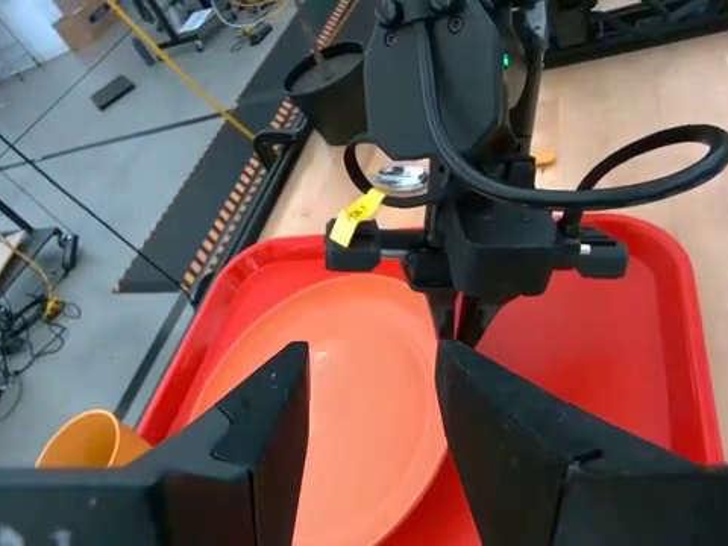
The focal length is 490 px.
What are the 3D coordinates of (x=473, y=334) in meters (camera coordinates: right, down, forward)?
(0.073, 0.041, 0.336)

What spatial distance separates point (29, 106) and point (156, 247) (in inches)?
153.35

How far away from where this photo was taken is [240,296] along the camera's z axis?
0.565 meters

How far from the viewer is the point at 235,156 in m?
2.711

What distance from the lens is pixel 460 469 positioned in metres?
0.092

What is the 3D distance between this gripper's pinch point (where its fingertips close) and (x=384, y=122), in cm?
14.2

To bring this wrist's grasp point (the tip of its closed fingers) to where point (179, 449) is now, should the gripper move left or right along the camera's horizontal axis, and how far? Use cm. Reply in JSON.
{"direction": "left", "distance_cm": 2.5}

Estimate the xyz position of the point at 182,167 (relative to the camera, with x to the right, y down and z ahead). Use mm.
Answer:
(-1095, -636, 2895)

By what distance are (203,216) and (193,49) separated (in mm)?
2703

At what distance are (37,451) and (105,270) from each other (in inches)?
38.44

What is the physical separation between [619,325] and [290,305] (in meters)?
0.279

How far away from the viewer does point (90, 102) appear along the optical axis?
456.8 cm

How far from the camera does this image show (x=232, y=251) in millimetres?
602

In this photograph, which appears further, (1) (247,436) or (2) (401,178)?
(2) (401,178)

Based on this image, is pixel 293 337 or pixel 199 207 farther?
pixel 199 207

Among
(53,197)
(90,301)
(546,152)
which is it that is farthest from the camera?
(53,197)

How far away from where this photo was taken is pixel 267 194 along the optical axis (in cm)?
66.3

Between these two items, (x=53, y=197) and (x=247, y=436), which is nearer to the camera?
(x=247, y=436)

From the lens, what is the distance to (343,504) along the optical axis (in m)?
0.363

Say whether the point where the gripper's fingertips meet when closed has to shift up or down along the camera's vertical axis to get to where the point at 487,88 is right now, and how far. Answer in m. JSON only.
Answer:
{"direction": "up", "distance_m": 0.094}

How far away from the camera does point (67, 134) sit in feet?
13.892

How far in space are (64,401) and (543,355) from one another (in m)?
2.154

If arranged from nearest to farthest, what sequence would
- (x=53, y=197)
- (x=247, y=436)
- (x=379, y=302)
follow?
(x=247, y=436) → (x=379, y=302) → (x=53, y=197)

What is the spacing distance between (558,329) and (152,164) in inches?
126.13

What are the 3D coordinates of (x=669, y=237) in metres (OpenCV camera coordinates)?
(0.231, -0.027, 0.388)

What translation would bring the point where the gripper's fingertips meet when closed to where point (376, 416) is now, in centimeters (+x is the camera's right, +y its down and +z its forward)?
(0.7, 9.8, 29.4)

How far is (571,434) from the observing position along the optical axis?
2.57 inches
